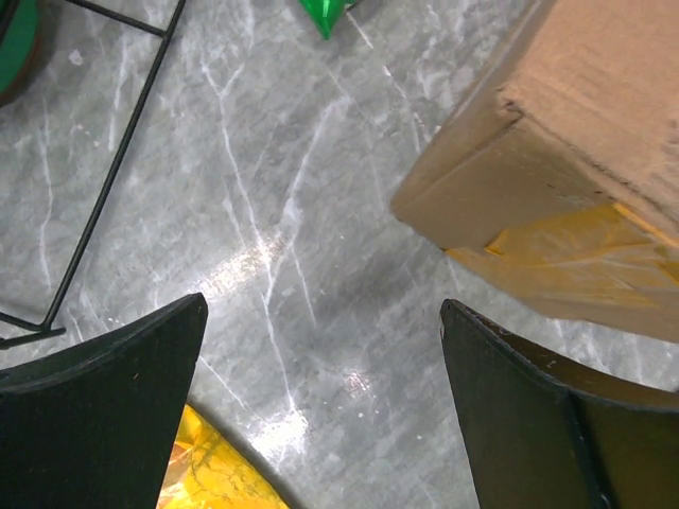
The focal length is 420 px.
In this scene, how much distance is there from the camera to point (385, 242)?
0.958 ft

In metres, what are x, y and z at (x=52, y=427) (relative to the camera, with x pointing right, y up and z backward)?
(-0.049, -0.030, -0.071)

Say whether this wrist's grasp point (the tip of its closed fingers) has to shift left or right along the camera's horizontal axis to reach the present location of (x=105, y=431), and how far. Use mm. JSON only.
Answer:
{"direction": "left", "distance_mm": 43}

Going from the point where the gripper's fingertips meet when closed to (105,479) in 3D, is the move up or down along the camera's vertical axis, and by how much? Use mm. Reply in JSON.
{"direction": "down", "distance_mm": 30}

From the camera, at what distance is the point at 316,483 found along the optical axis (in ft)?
0.929

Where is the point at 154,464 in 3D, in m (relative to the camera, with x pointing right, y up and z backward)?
(-0.049, -0.055, -0.110)

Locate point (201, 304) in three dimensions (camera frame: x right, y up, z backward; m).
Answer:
(-0.048, -0.017, -0.145)

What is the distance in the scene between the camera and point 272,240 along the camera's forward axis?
287 millimetres

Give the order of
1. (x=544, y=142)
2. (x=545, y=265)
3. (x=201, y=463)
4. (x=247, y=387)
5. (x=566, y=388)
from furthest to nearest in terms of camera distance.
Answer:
1. (x=247, y=387)
2. (x=201, y=463)
3. (x=545, y=265)
4. (x=544, y=142)
5. (x=566, y=388)

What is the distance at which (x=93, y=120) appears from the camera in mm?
283

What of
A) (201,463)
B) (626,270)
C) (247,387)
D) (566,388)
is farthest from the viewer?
(247,387)

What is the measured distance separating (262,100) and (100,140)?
115 mm

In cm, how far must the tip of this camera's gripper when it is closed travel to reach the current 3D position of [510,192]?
8.1

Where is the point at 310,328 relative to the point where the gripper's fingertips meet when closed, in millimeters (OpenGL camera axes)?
(-13, -31, -137)

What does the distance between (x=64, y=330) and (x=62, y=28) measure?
0.207 meters

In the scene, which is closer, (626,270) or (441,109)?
(626,270)

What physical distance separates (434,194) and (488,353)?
117 millimetres

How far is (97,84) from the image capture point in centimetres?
28.4

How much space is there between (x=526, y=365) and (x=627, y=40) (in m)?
0.099

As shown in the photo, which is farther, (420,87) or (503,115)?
(420,87)

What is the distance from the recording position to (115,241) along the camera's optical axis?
28.1cm

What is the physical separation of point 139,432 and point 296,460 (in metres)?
0.207

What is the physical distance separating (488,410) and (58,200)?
0.977 feet

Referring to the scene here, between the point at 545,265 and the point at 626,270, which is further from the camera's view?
the point at 545,265

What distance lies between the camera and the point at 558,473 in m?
0.069

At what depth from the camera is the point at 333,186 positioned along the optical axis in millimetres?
291

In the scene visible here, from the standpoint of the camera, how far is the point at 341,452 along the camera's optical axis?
28.5 centimetres
